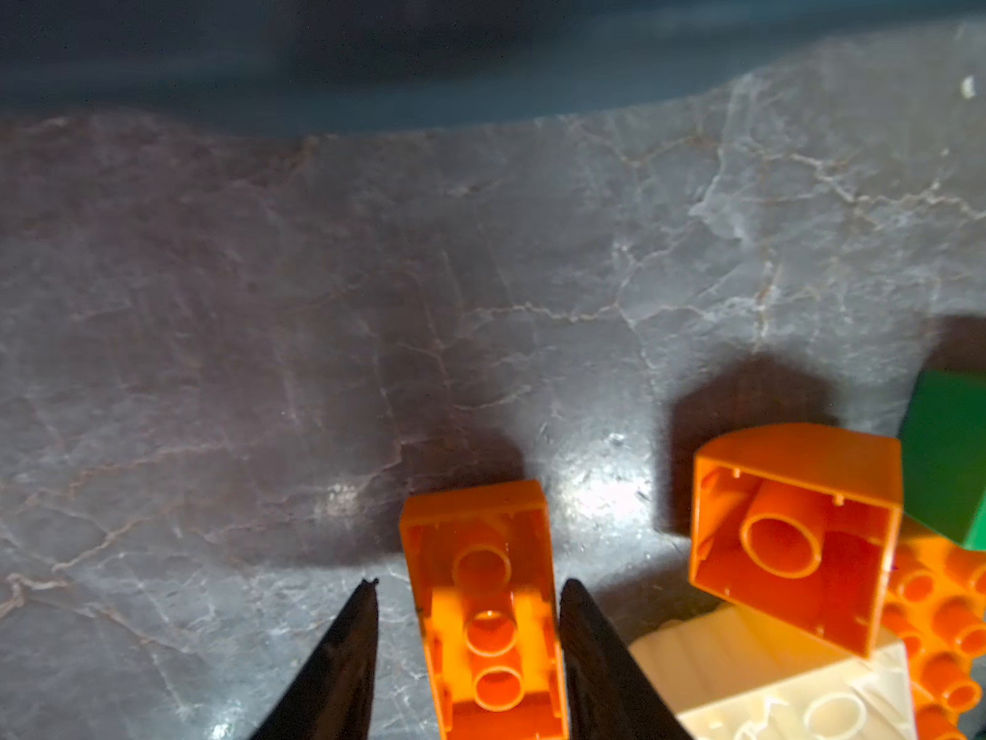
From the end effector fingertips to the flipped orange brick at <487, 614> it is 0.8 centimetres.
